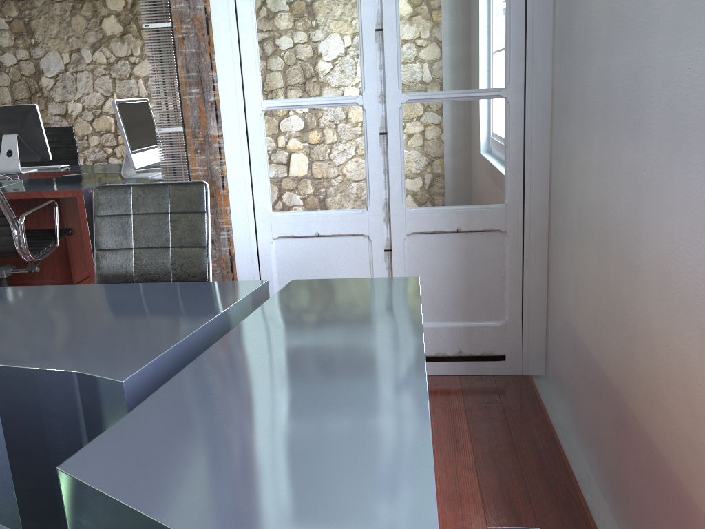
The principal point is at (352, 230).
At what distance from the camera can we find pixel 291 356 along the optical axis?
131 centimetres

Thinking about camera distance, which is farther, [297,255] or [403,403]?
[297,255]

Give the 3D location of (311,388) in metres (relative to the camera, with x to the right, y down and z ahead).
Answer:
(-0.08, 0.30, 1.16)

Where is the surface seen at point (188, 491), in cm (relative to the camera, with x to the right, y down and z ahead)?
(-24, 38, 88)

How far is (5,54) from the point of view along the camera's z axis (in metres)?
5.43

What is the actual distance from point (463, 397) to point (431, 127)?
3.52 ft

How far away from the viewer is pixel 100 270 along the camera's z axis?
2196 mm

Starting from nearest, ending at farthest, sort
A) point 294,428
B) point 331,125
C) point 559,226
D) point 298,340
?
point 294,428 → point 298,340 → point 559,226 → point 331,125

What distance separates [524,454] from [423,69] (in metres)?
1.43

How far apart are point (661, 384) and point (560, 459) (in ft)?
2.43

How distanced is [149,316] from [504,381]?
1.53m

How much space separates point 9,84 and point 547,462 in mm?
5528

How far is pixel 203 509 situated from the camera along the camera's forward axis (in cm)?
84

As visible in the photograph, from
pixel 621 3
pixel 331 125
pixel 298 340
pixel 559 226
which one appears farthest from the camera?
pixel 331 125

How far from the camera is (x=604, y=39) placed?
1.69m

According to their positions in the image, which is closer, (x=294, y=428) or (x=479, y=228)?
(x=294, y=428)

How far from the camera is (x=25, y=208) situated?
13.3 ft

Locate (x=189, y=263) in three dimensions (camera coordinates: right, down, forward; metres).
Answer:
(-0.58, 0.12, 2.17)

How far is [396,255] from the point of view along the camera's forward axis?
98.2 inches

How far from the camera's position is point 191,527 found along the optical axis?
81 centimetres

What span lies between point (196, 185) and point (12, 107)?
9.73ft

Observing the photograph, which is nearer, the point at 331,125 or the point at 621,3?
the point at 621,3

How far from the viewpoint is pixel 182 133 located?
2449 mm
